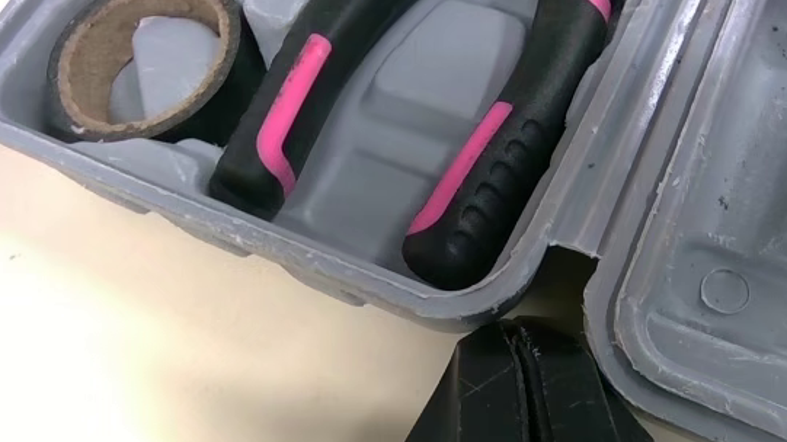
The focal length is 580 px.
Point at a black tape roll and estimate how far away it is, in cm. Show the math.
Position in the image: (93, 50)
Endpoints: (51, 55), (262, 62)
Apparent size = √((262 − 51)² + (62 − 55)²) = 211 px
Physical size ≈ 4.7 cm
Distance from the camera = focal length × physical size ÷ apparent size = 580 × 4.7 ÷ 211 = 12.9 cm
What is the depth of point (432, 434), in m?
0.07
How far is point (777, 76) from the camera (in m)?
0.11
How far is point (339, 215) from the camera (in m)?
0.11
